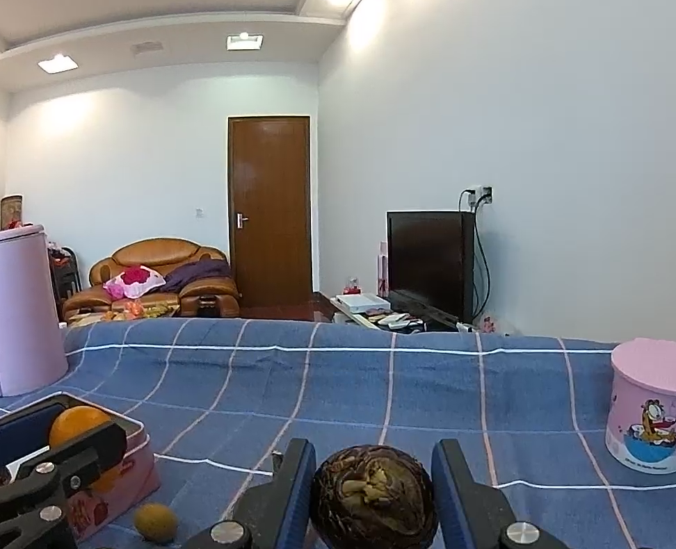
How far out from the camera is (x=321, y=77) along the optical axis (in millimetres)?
4312

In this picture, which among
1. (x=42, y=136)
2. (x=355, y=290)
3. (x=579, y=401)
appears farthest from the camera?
(x=42, y=136)

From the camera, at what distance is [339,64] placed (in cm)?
366.5

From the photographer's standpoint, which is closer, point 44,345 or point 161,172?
point 44,345

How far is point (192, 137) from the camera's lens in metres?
4.151

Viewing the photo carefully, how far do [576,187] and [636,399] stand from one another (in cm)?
114.2

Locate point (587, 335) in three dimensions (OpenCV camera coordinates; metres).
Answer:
(0.774, 0.168, 1.160)

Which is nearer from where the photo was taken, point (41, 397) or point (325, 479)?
point (325, 479)

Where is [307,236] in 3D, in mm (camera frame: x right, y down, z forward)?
(-334, -412, 4614)

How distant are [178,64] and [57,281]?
2.545 meters

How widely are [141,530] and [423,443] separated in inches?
9.07

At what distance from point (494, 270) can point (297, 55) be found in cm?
363.6

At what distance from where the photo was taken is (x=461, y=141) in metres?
1.833

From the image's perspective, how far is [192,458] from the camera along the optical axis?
1.015ft

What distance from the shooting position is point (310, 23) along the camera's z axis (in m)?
3.419

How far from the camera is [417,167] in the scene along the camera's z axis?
2.286m

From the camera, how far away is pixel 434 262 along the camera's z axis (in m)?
1.823

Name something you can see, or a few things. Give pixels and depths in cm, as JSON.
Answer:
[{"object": "dark brown fruit", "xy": [373, 508], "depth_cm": 9.2}]
